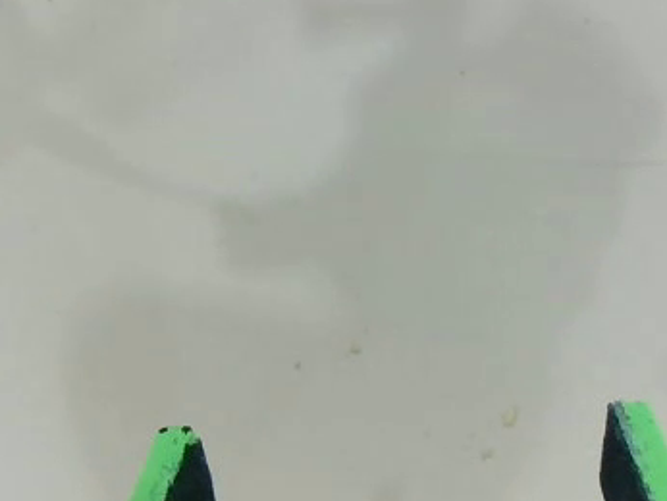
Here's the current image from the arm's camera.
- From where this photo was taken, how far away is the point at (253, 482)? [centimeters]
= 32.1
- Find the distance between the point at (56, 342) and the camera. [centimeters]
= 30.1
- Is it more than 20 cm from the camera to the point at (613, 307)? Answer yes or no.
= Yes.
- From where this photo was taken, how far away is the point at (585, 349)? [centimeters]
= 29.1
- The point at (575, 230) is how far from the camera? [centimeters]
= 27.5
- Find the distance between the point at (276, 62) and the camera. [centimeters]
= 25.9
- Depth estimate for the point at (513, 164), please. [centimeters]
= 26.7
